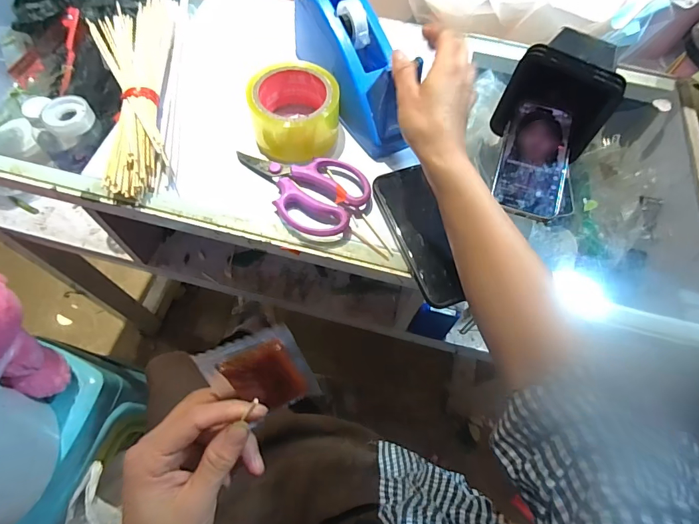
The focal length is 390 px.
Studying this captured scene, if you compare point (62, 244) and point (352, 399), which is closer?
point (62, 244)

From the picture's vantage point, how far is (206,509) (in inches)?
9.33

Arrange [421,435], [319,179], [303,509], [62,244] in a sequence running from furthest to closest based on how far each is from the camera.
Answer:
1. [421,435]
2. [62,244]
3. [303,509]
4. [319,179]

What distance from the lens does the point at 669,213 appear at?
1.634 feet

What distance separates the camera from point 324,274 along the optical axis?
0.572 meters

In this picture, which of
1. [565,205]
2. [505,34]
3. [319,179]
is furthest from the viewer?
[505,34]

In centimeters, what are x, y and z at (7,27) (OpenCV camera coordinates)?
(-50.6, -34.6, 58.1)

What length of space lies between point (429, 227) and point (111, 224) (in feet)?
1.245

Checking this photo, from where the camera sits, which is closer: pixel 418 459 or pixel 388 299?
pixel 418 459

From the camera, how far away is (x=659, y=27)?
1061mm

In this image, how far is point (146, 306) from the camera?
43.44 inches

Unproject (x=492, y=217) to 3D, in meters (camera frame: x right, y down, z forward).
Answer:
(0.115, -0.036, 0.316)

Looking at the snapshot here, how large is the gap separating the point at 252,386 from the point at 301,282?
1.037 ft

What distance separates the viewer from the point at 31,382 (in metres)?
0.570

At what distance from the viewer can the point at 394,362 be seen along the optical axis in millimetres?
1063

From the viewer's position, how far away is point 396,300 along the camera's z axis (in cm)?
55.5

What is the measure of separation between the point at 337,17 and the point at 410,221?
242 mm

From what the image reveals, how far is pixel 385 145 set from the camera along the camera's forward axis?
44.4 centimetres

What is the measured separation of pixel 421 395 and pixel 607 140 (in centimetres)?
72.1

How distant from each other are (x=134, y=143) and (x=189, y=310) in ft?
2.763

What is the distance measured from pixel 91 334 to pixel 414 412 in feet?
2.974

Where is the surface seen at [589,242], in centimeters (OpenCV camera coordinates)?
(29.8, -2.4, 48.9)

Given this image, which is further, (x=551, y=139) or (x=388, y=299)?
(x=388, y=299)
